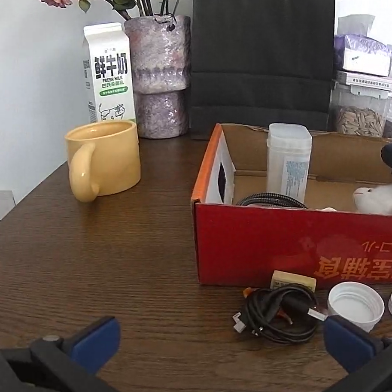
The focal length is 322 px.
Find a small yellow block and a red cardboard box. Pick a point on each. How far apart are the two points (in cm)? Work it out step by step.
Small yellow block: at (292, 282), depth ≈ 21.7 cm
Red cardboard box: at (354, 253), depth ≈ 21.7 cm
Difference in the image plane ≈ 5.0 cm
Depth difference = 21.7 - 21.7 = 0.0 cm
Total distance = √(difference in the image plane² + depth difference²) = √(5.0² + 0.0²) = 5.0 cm
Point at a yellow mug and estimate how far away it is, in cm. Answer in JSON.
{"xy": [103, 161], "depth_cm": 35.6}
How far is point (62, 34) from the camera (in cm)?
55.7
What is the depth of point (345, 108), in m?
0.539
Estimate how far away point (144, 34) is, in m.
0.469
